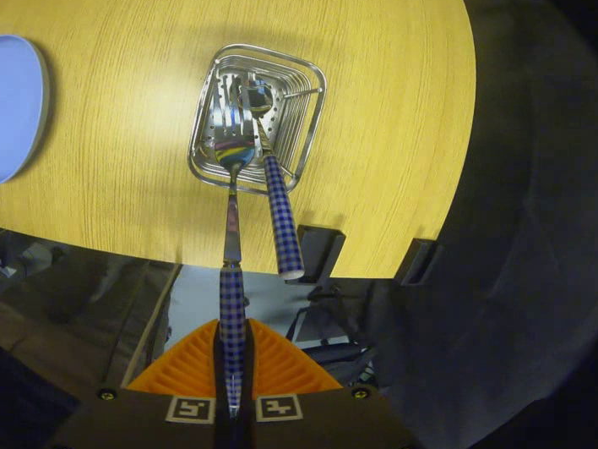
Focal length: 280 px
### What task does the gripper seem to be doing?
It seems to be putting a fork into, or taking it out of, a wire basket.

### Camera distance of pixel (455, 227)? (in inches) Answer in JSON.
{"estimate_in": 15.2}

### What's the z-distance of pixel (237, 281) from the camera? (in inches) Answer in JSON.
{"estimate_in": 5.2}

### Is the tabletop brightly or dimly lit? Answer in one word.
Brightly

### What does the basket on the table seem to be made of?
Shiny metal wire

### depth of the wooden table at (129, 52)
(in inches) Answer in JSON.
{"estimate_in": 7.3}

### Give the depth of pixel (263, 312) relative to the camera. (in inches) Answer in JSON.
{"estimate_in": 48.5}

